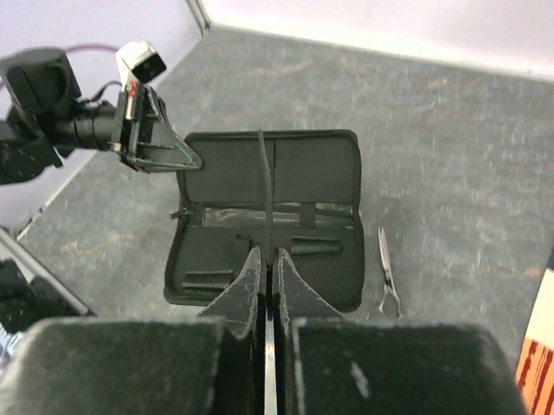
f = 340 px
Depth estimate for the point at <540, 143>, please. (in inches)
19.6
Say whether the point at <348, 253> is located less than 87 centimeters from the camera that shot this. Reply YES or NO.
YES
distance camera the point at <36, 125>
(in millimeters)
392
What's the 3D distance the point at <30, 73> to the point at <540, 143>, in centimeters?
67.9
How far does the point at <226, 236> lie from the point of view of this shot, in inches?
16.1
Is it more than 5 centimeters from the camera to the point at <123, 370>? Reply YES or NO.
NO
